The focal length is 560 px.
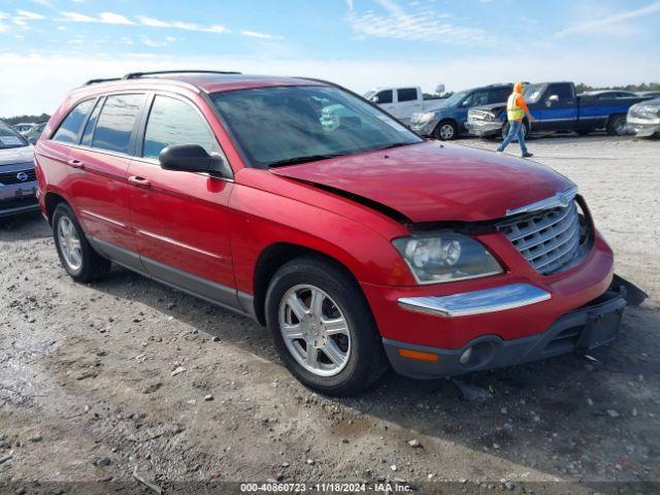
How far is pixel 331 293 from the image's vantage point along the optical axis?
2.88m

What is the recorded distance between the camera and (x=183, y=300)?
4.77m

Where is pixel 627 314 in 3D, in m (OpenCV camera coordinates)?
(2.08, 0.47, 3.94)

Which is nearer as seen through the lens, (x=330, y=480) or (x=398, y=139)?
(x=330, y=480)

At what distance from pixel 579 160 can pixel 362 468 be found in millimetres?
11405

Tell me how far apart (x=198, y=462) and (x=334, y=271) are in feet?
3.69

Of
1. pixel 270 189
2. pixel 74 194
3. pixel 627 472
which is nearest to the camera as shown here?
pixel 627 472

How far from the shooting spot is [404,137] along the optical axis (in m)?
4.17

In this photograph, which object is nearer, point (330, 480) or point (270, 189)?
point (330, 480)

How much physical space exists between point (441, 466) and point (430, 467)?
0.17 ft

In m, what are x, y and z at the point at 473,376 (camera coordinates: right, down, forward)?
(0.83, 0.75, 3.25)

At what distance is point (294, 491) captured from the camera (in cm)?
247

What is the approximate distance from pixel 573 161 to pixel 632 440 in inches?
416

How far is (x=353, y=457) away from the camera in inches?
105

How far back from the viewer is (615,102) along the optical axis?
1748 centimetres

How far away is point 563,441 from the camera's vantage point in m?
2.66

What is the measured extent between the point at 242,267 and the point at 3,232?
6162mm

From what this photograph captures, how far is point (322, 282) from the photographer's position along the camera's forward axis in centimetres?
290

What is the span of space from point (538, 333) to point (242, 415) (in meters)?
1.59

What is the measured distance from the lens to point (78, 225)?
16.4 ft

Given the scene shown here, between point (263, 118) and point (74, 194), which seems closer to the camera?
point (263, 118)

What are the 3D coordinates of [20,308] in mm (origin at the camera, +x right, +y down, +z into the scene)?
(-2651, 525, 4820)

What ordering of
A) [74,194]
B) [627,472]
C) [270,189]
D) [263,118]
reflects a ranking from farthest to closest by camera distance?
1. [74,194]
2. [263,118]
3. [270,189]
4. [627,472]
